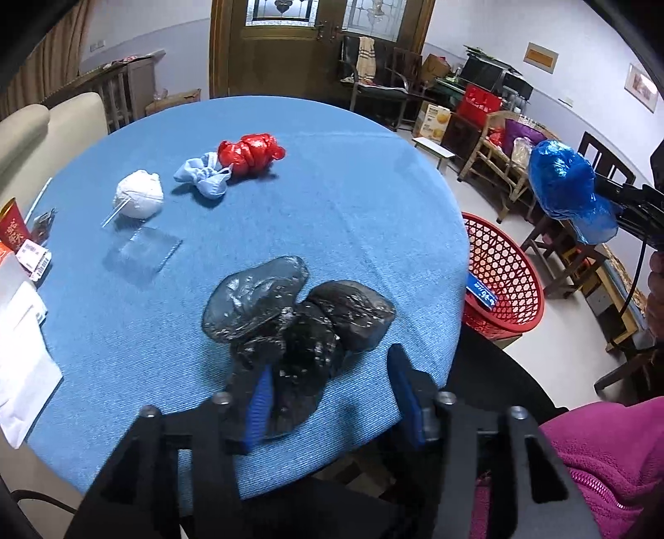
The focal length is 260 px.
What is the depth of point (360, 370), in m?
0.166
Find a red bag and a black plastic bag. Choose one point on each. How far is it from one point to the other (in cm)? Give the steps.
Red bag: at (254, 152), depth ≈ 26.3 cm
Black plastic bag: at (360, 315), depth ≈ 12.8 cm
Gap across the image ≈ 20.2 cm
Depth gap = 26.3 - 12.8 = 13.5 cm
Distance = √(gap across the image² + depth gap²) = √(20.2² + 13.5²) = 24.3 cm
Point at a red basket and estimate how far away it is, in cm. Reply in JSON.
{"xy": [499, 263], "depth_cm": 42.0}
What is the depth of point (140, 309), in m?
0.166
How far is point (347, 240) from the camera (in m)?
0.242
